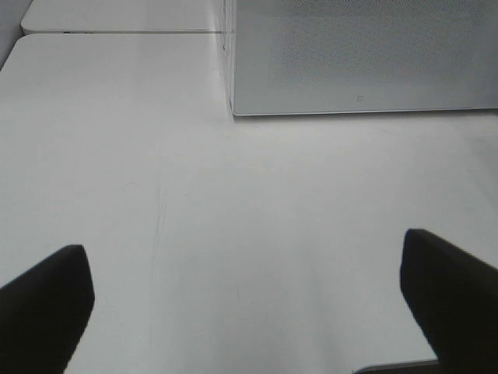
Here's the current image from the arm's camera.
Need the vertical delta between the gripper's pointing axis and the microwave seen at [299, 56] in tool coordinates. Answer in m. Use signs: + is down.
-0.036
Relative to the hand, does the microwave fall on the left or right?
right
